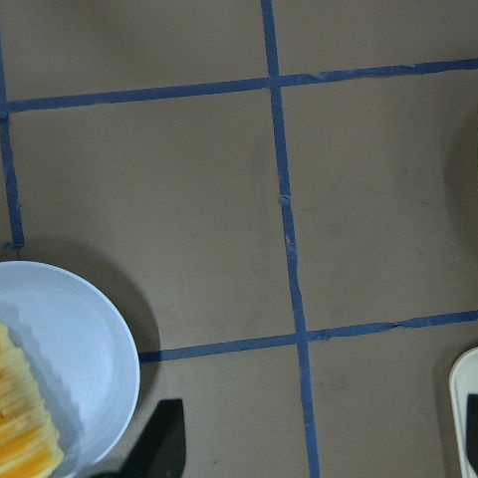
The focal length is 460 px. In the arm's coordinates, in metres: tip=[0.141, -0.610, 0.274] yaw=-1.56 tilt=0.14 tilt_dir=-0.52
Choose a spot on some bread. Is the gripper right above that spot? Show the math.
Bread: at (12, 433)
Spot straight below the gripper: (281, 303)
Offset right in the picture: about -0.226 m
Offset up in the picture: about -0.095 m
Picture right, in the arm's axes = (cos(yaw), sin(yaw)) = (cos(-1.56), sin(-1.56)) = (0.011, -1.000)
Picture up, in the arm's axes = (-sin(yaw), cos(yaw)) = (1.000, 0.011)
Move = offset right * picture right + offset up * picture up = -0.226 * (0.011, -1.000) + (-0.095) * (1.000, 0.011) = (-0.097, 0.225) m
New position = tip + move = (0.141, -0.610) + (-0.097, 0.225) = (0.044, -0.385) m
Distance to move = sqrt((-0.097)^2 + 0.225^2) = 0.245 m
Lined up (within 0.02 m)? 0.245 >= 0.02, so no
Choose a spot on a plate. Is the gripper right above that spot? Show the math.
Plate: at (74, 338)
Spot straight below the gripper: (281, 303)
Offset right in the picture: about -0.192 m
Offset up in the picture: about -0.026 m
Picture right, in the arm's axes = (cos(yaw), sin(yaw)) = (cos(-1.56), sin(-1.56)) = (0.011, -1.000)
Picture up, in the arm's axes = (-sin(yaw), cos(yaw)) = (1.000, 0.011)
Move = offset right * picture right + offset up * picture up = -0.192 * (0.011, -1.000) + (-0.026) * (1.000, 0.011) = (-0.028, 0.192) m
New position = tip + move = (0.141, -0.610) + (-0.028, 0.192) = (0.113, -0.418) m
Distance to move = sqrt((-0.028)^2 + 0.192^2) = 0.194 m
Lined up (within 0.02 m)? 0.194 >= 0.02, so no
